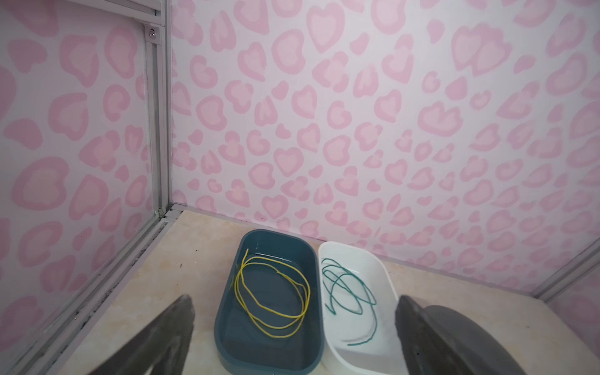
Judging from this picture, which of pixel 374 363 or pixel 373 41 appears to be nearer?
pixel 374 363

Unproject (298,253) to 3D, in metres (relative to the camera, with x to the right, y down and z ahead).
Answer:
(0.015, 0.142, 0.482)

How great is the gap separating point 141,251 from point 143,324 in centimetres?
16.5

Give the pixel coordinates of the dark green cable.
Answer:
(358, 342)

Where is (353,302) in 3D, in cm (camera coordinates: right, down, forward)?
(13.3, 23.3, 45.6)

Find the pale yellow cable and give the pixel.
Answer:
(277, 333)

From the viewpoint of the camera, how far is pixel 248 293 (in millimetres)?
407

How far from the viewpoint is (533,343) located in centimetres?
51.1

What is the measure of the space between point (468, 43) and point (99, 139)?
693 mm

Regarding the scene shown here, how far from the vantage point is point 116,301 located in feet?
1.124

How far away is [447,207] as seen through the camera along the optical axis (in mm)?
566

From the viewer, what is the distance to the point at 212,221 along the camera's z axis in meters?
0.544

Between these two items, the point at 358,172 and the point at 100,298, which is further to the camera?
the point at 358,172

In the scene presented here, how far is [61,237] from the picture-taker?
1.066ft

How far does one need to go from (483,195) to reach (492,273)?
29.5 cm

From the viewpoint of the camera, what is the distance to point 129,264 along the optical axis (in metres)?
0.413

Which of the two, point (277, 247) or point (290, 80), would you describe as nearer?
point (290, 80)

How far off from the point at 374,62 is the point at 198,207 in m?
0.546

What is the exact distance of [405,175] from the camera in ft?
1.741
